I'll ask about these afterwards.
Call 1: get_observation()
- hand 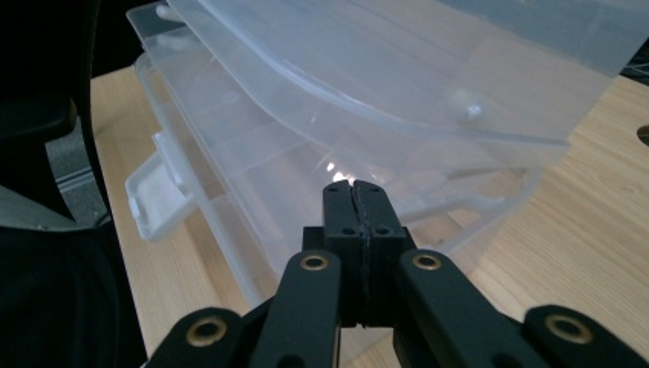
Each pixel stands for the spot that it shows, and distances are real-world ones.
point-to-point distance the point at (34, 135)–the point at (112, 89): 13 centimetres
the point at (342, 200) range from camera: 10 centimetres
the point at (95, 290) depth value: 30 centimetres
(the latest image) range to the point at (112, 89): 48 centimetres
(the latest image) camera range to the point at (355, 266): 8 centimetres
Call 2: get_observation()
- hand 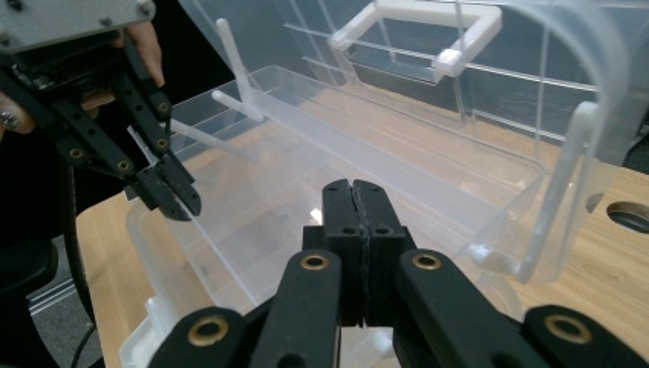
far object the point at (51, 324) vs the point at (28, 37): the point at (51, 324)
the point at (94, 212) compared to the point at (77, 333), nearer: the point at (94, 212)
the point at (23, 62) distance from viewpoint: 16 centimetres
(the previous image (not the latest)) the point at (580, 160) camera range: 33 centimetres
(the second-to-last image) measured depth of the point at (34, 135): 38 centimetres
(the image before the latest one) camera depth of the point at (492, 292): 25 centimetres
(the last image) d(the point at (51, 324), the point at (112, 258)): 100 centimetres
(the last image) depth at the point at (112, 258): 43 centimetres
